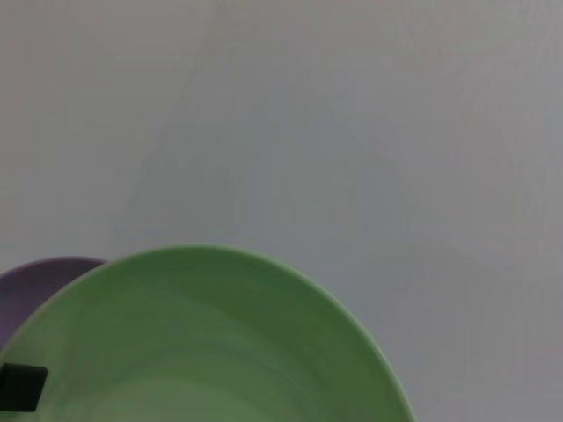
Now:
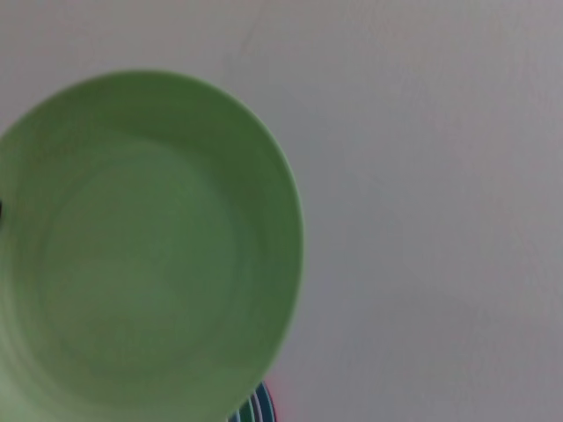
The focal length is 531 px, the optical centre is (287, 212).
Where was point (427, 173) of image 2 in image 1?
[433, 118]
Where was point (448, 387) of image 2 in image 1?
[451, 340]
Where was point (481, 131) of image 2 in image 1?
[491, 72]
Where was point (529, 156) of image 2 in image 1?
[541, 100]
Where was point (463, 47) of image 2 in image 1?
out of view
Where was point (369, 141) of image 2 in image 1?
[372, 83]
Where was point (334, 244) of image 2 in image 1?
[334, 195]
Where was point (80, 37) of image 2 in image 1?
out of view
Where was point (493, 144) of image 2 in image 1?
[503, 87]
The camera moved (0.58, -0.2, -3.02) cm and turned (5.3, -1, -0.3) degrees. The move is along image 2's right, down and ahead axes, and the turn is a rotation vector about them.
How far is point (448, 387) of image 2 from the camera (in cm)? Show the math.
Match in image 1: (451, 340)
Lens distortion: small
Without the rotation = (451, 340) rotated by (-5.3, 1, 0.3) degrees = (465, 395)
Disparity in x = 465 - 448 = 17 px
Pixels from centre = 465 - 287 = 178 px
Depth = (focal length * move right - pixels from centre * move ahead) / disparity = (531 * 0.58 - 178 * (-3.02)) / 17 = (307.98 - (-537.56)) / 17 = 845.54 / 17 = 49.7 cm
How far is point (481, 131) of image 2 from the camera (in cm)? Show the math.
Match in image 1: (491, 72)
Lens distortion: small
Without the rotation = (491, 72) rotated by (-5.3, 1, 0.3) degrees = (498, 124)
Disparity in x = 498 - 481 = 17 px
Pixels from centre = 498 - 287 = 211 px
Depth = (focal length * move right - pixels from centre * move ahead) / disparity = (531 * 0.58 - 211 * (-3.02)) / 17 = (307.98 - (-637.22)) / 17 = 945.2 / 17 = 55.6 cm
